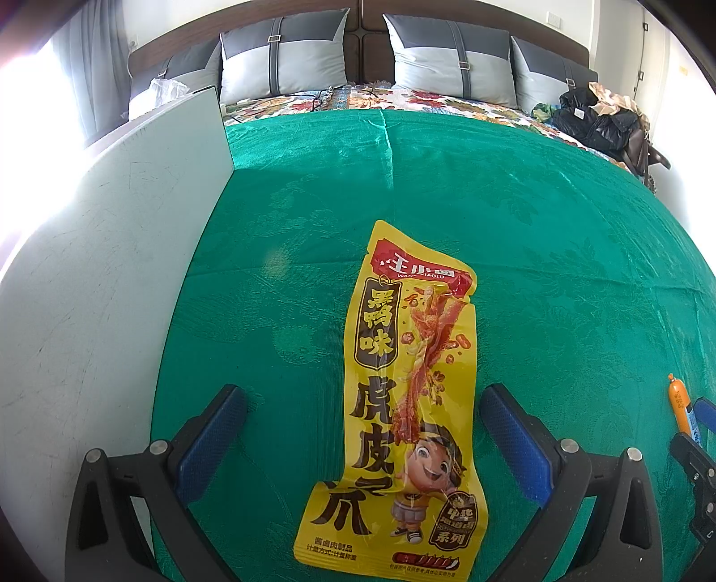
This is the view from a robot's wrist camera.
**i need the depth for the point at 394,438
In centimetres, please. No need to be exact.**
Depth: 9 cm.

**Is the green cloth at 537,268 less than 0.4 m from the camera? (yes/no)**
yes

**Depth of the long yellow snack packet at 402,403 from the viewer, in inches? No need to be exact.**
Around 4 in.

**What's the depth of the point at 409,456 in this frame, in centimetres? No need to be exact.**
About 9 cm.

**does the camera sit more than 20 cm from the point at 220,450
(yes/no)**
no

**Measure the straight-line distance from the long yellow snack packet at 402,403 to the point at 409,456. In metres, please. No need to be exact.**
Roughly 0.02 m in a straight line.

